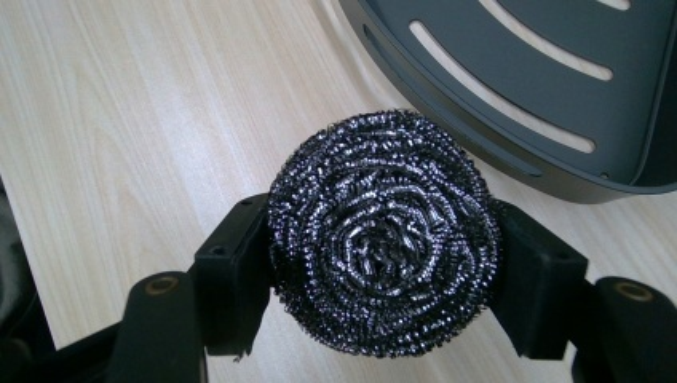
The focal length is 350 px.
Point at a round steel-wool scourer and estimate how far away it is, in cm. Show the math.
Pixel: (384, 227)
Edges: (368, 115), (399, 354)
Span in pixels = sqrt((399 - 368)^2 + (354 - 115)^2) = 241 px
Real span ≈ 4.6 cm
Depth = focal length * real span / span in pixels = 350 * 4.6 / 241 = 6.7 cm
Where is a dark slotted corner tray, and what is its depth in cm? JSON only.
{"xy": [617, 110], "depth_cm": 17.8}
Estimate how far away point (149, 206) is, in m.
0.20
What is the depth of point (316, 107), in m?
0.20
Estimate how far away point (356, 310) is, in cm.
6.4
